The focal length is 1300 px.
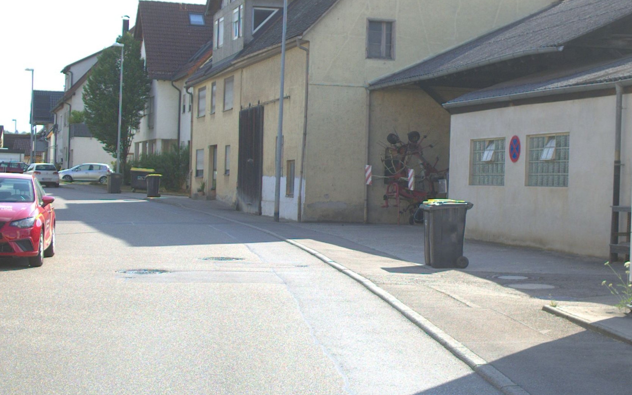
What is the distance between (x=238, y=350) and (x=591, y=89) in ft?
48.1

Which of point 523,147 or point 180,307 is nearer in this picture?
point 180,307

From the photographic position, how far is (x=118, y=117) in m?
76.8

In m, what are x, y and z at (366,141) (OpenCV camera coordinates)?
(1.56, -1.73, 40.63)

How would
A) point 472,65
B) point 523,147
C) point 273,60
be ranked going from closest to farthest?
1. point 523,147
2. point 472,65
3. point 273,60

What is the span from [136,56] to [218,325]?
66.9m

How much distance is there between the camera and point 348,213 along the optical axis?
40563 mm

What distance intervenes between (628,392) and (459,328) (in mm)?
3784

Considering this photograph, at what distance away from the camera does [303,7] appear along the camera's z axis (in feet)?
165

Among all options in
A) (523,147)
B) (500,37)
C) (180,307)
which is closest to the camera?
(180,307)

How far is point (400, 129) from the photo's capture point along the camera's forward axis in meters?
40.9

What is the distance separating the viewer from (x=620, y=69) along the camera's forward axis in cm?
2632

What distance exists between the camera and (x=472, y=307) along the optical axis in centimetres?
1461

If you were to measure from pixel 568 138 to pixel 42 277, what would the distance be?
11.6m

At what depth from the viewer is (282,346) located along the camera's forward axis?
1136cm

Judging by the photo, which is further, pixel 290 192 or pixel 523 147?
pixel 290 192

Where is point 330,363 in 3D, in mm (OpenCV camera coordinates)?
(119, 1308, 10318)

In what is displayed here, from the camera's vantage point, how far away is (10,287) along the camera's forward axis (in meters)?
16.6

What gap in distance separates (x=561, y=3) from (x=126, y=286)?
2816cm

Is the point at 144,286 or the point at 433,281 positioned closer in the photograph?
the point at 144,286

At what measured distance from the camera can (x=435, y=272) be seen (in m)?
19.9

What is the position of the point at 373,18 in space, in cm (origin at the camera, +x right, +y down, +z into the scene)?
(180, -555, 4061)

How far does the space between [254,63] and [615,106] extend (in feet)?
86.4
